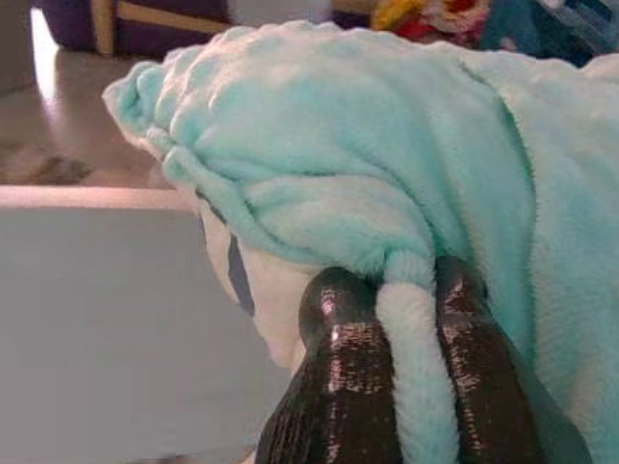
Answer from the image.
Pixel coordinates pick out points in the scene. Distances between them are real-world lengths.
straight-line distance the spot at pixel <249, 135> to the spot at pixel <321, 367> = 6.6 centimeters.
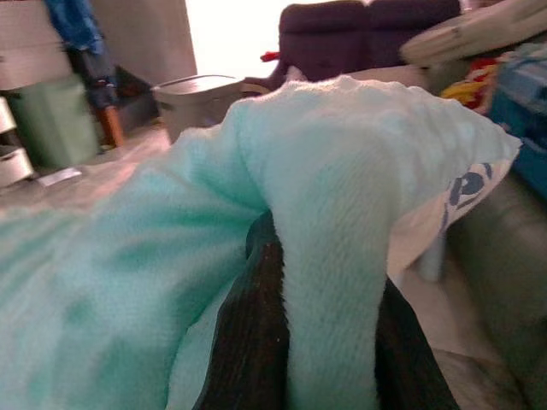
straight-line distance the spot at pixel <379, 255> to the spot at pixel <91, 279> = 7.5 centimeters.
